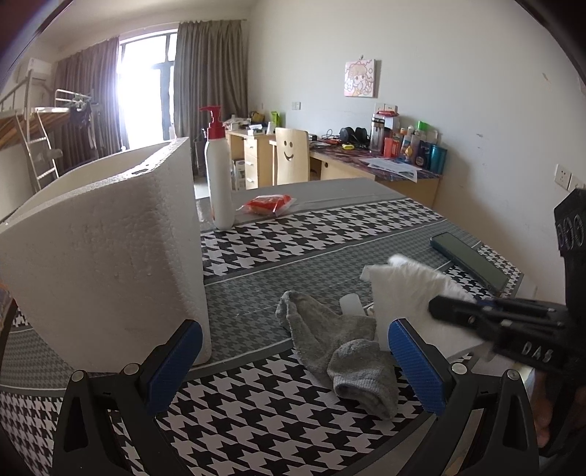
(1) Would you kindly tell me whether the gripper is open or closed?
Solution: The gripper is open, with its two blue-padded fingers spread apart.
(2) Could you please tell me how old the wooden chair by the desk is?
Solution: I'm sorry, but the chair's age can't be told from this photo.
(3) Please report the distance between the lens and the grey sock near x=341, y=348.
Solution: 166 millimetres
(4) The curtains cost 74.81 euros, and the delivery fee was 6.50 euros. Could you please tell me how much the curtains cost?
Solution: The curtains cost 74.81 euros.
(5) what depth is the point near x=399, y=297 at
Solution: 160 millimetres
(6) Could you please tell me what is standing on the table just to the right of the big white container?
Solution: It is a white bottle with a red pump top.
